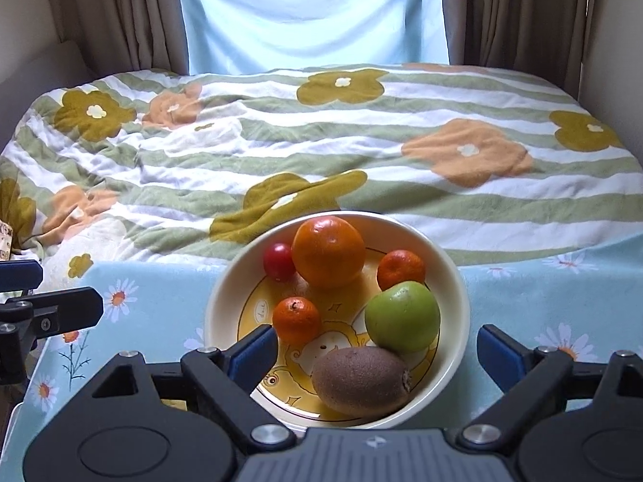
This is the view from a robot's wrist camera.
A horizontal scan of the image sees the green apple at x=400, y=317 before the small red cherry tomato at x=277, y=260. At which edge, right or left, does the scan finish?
left

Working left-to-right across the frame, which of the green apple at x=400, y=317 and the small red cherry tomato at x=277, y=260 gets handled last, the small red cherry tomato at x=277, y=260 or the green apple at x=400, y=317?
the green apple

